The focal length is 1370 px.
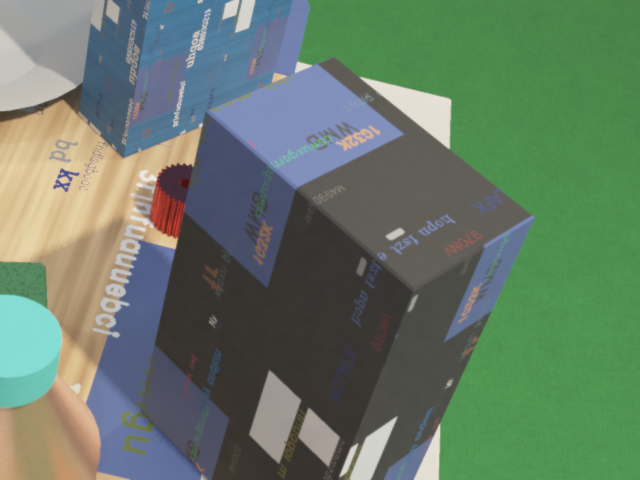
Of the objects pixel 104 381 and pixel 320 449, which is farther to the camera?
pixel 104 381

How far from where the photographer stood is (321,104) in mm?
477

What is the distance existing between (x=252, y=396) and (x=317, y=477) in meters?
0.038

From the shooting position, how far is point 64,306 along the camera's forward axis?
60.2cm

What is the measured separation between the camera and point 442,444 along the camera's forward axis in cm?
140.8

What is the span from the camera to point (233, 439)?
1.731ft

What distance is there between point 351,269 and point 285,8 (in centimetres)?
28.6

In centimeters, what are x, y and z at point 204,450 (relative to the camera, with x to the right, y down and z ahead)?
(-4.6, 8.4, 54.6)

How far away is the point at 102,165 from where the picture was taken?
2.206ft

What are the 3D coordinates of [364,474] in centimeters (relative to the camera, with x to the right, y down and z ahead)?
(1.6, 8.7, 50.7)

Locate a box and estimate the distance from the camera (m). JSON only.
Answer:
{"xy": [324, 285], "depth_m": 0.451}

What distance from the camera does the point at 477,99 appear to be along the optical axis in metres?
1.853

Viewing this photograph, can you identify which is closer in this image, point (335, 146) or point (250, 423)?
point (335, 146)

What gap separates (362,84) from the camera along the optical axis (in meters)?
0.490

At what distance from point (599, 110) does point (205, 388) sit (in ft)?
4.784

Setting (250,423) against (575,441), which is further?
(575,441)

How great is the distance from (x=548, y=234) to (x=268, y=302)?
1245 mm

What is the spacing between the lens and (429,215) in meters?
0.447
